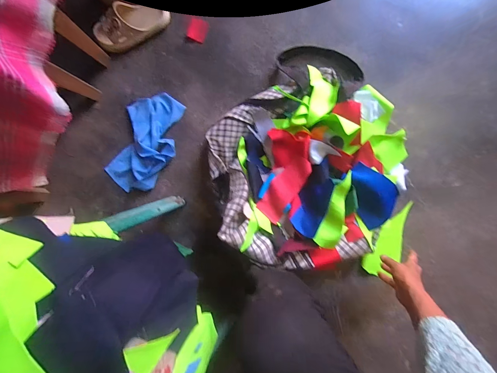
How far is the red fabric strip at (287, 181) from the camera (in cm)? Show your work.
Edge pixels: (289, 132), (274, 223)
Real size ≈ 21.9 cm
Size in the image = √((289 - 274)² + (223 - 132)²) = 92 px
Focal length ≈ 240 px
Distance = focal length · real size / size in the image = 240 · 21.9 / 92 = 57.1 cm
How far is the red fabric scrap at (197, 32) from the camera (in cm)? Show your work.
Edge pixels: (201, 18), (193, 41)
Real size ≈ 6.8 cm
Size in the image = √((201 - 193)² + (41 - 18)²) = 24 px
Distance = focal length · real size / size in the image = 240 · 6.8 / 24 = 68.0 cm
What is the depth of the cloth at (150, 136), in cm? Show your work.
Edge pixels: (164, 92), (129, 192)
Real size ≈ 30.0 cm
Size in the image = √((164 - 129)² + (192 - 92)²) = 106 px
Distance = focal length · real size / size in the image = 240 · 30.0 / 106 = 67.9 cm
